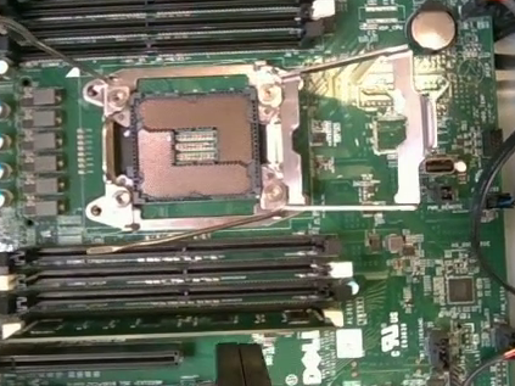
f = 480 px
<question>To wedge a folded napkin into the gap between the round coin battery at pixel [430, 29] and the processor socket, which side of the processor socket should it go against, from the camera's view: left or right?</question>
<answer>right</answer>
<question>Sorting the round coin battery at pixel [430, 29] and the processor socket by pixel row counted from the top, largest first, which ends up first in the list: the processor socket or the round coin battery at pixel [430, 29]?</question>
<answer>the processor socket</answer>
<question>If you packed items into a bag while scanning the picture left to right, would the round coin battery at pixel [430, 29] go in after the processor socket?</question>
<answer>yes</answer>
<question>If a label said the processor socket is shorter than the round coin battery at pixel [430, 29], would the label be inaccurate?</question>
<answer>yes</answer>
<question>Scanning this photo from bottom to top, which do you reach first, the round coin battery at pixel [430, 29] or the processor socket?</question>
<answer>the processor socket</answer>
